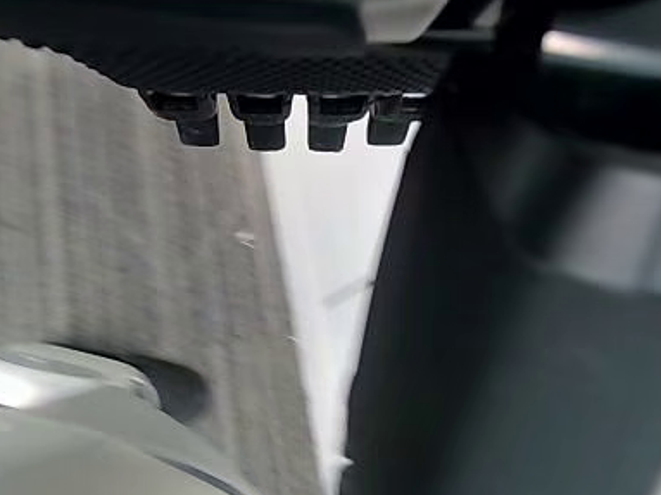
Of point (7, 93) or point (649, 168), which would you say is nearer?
point (649, 168)

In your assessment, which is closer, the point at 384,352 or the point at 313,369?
the point at 384,352

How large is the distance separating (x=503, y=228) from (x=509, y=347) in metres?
0.012

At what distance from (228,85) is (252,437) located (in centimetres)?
55.3

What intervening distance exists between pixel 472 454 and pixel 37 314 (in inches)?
22.78

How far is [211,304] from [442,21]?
1.894 feet

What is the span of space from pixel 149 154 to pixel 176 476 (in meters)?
0.580

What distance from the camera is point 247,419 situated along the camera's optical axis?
577 millimetres

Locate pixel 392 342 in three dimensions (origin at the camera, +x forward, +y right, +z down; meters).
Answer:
(0.066, 0.008, 0.012)

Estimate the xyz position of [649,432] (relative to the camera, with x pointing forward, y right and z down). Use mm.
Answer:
(56, 33, 19)

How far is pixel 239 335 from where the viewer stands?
604 millimetres

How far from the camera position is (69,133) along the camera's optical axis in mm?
596

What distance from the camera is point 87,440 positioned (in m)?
0.105

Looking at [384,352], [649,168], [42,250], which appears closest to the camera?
[649,168]

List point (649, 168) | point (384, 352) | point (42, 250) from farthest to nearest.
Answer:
point (42, 250), point (384, 352), point (649, 168)

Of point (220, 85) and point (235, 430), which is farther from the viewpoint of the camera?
point (235, 430)

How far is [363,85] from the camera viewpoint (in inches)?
2.94

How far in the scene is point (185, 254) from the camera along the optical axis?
1.994 feet

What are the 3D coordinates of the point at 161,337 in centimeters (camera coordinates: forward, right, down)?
(57.2, -19.2, 10.2)

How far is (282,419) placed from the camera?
591 mm

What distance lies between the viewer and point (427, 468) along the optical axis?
0.062 m

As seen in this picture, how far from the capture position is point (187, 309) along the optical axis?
590 mm

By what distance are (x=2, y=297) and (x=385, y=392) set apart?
0.579 meters
